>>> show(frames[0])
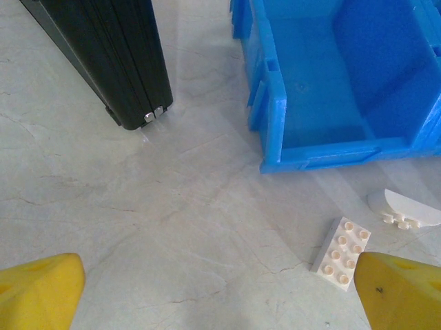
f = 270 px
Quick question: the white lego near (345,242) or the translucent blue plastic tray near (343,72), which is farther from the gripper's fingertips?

The translucent blue plastic tray

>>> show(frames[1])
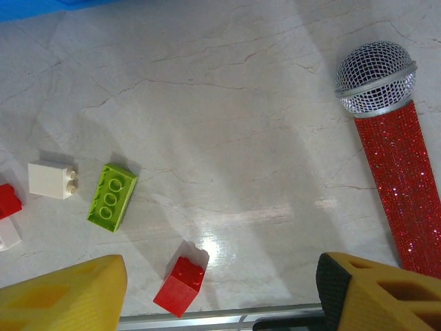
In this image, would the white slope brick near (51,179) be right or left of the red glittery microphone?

Left

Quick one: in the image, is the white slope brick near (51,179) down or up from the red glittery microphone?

Down

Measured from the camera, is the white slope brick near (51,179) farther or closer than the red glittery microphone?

Farther

